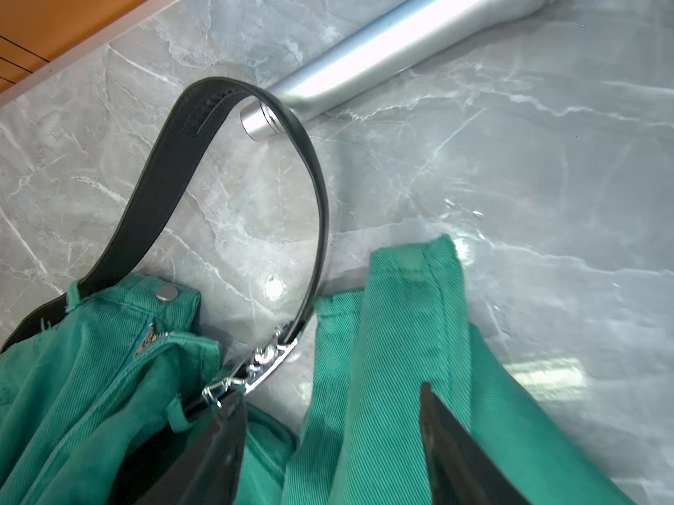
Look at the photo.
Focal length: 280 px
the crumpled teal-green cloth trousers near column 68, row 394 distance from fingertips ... 7.8 inches.
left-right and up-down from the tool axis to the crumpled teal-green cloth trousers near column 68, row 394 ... 6.8 inches left / 3.0 inches down.
